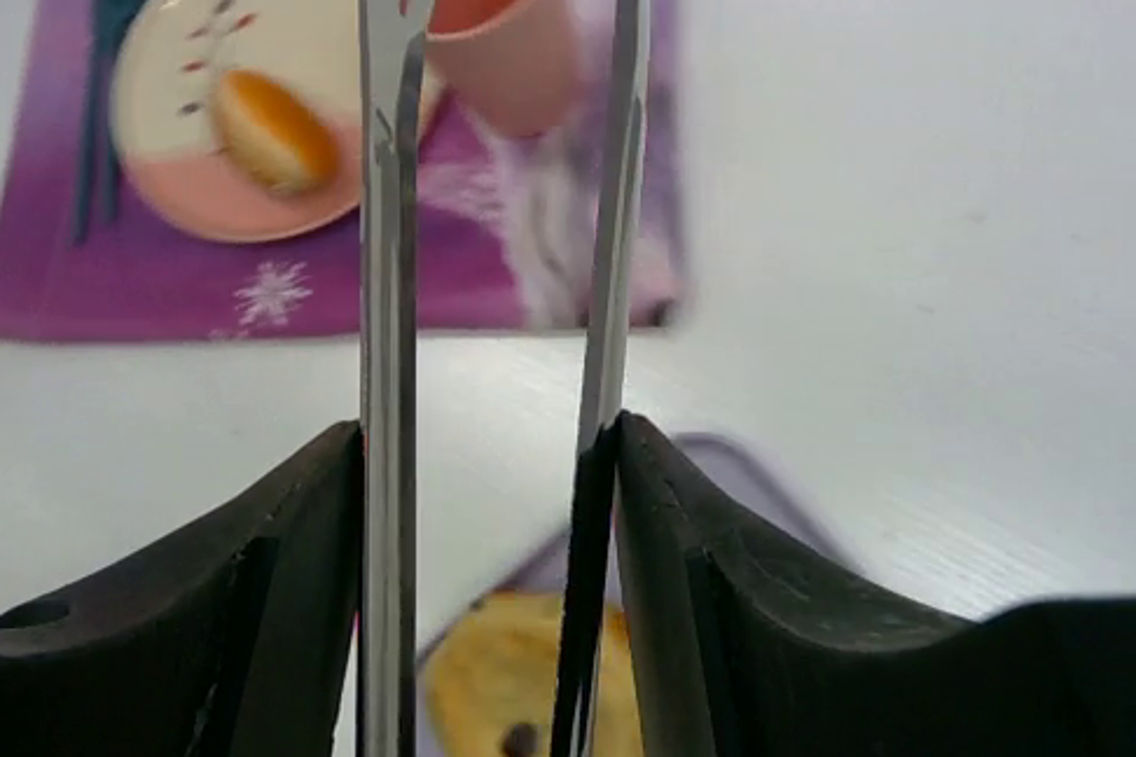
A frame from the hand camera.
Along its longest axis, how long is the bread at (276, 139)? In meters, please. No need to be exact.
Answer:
0.07
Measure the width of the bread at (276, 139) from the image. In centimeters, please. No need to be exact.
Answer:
5
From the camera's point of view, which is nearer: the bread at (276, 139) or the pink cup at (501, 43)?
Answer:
pink cup
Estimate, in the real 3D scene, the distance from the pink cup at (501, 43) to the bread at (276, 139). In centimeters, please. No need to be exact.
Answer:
14
